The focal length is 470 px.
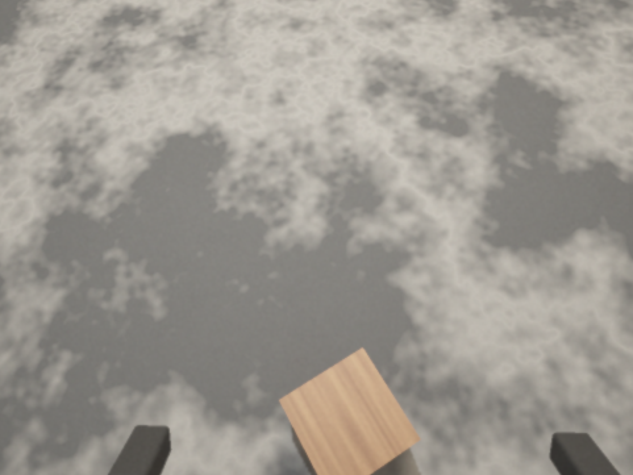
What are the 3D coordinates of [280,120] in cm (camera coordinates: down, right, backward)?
(-7.0, -2.1, -27.5)

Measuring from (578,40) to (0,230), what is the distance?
1.171 feet

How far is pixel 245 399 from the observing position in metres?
0.21

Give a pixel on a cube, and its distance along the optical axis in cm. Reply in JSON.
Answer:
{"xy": [348, 423], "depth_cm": 17.2}

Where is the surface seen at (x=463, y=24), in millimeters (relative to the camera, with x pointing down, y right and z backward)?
(-139, 96, -300)

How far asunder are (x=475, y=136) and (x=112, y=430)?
0.23 metres

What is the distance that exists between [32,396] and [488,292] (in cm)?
21.6

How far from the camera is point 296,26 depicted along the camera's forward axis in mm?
306

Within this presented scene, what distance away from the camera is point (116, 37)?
0.31 metres

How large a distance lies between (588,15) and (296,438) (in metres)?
0.31

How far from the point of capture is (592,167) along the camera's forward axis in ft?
0.82

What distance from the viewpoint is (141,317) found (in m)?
0.23

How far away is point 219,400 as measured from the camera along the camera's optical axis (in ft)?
0.69

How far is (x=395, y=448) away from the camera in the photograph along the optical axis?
16.8 centimetres

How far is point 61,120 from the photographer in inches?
11.13
